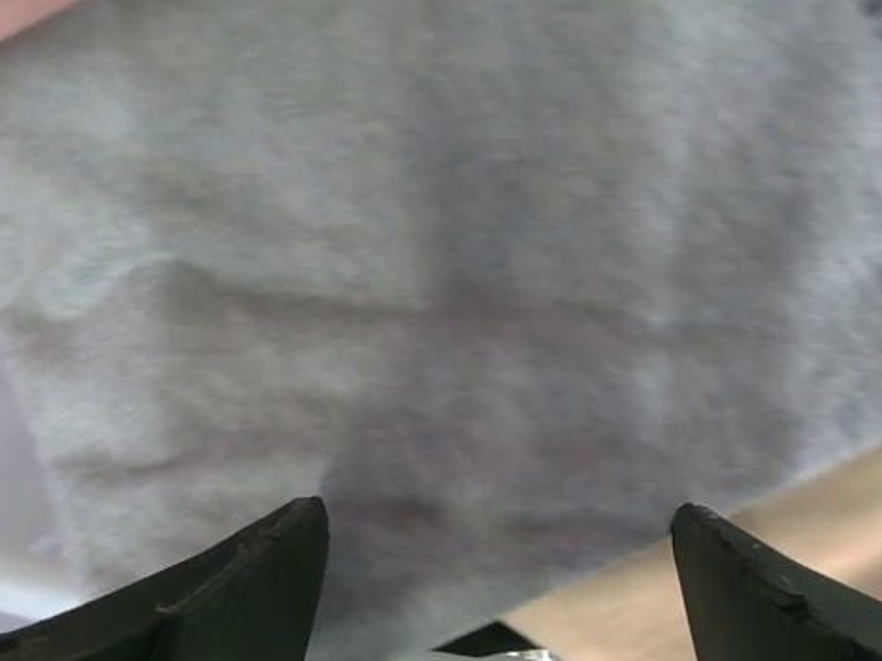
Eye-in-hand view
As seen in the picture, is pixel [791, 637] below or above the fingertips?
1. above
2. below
2
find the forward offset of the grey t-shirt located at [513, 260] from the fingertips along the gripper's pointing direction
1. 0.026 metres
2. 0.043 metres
2
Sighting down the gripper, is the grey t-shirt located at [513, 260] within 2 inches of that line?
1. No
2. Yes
2
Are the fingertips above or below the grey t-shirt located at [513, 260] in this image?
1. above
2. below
2
